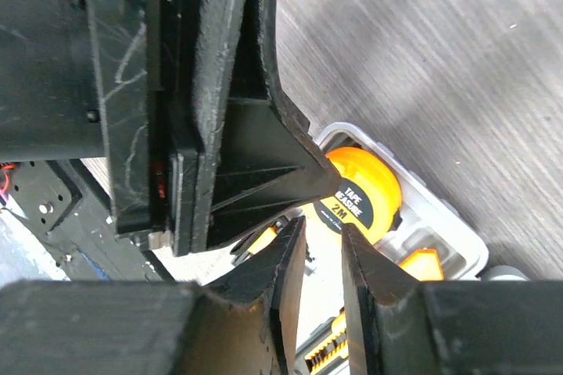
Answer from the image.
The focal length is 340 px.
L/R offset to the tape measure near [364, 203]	Right: 2.3 cm.
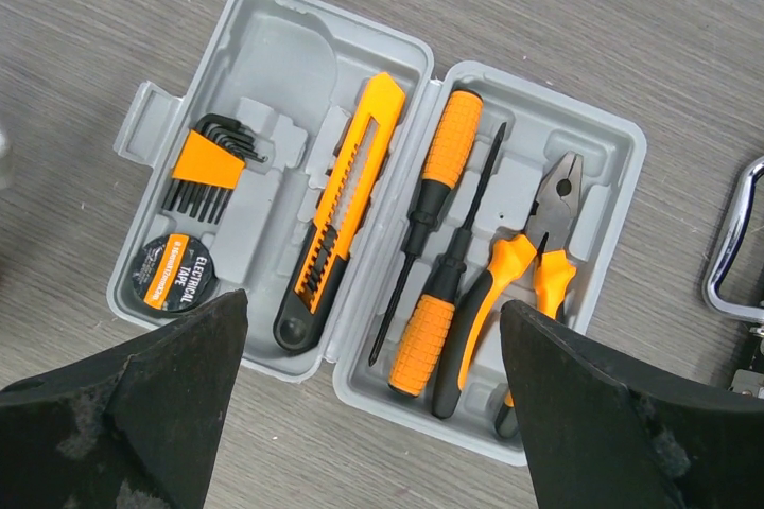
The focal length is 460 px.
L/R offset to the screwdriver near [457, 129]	Right: 4.5 cm.
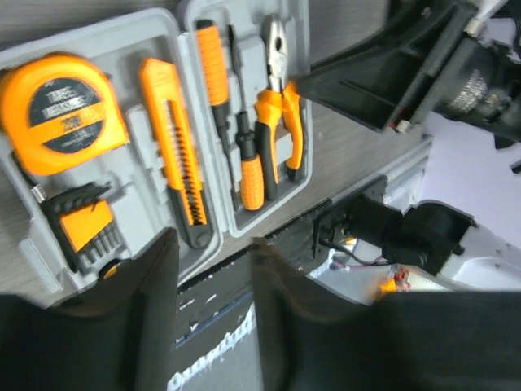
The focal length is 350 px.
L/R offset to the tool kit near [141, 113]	Left: 4.7 cm.
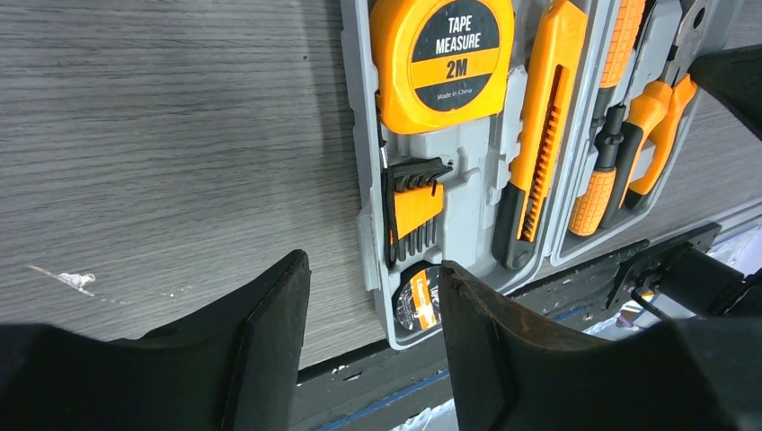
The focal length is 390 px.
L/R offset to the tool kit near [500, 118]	Right: 6.1 cm.
